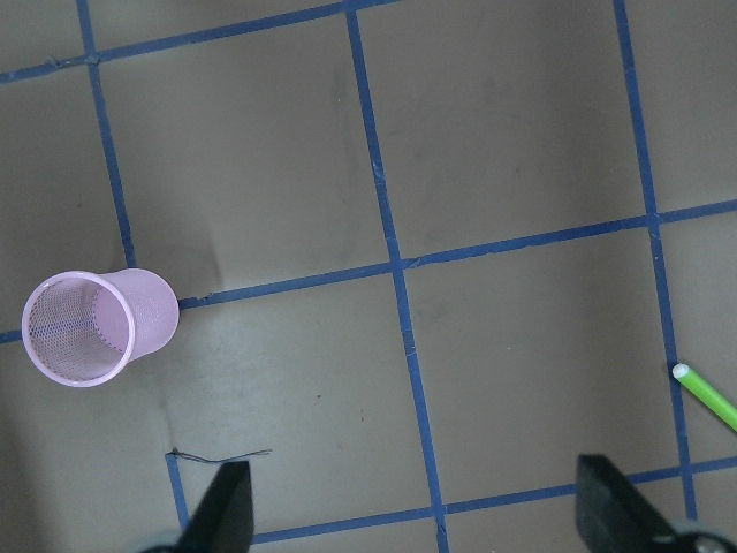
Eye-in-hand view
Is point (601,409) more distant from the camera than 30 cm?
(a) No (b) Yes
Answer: (b)
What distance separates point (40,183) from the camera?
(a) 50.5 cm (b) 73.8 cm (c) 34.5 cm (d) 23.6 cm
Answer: (a)
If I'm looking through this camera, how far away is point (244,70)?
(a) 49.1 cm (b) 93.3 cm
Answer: (a)
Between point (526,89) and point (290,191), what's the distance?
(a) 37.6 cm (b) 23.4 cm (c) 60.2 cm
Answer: (b)
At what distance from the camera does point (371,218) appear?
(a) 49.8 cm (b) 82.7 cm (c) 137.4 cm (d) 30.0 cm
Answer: (a)
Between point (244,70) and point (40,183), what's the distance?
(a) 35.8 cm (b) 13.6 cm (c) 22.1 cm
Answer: (c)
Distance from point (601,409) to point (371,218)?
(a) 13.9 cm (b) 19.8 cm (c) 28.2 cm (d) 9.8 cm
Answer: (c)
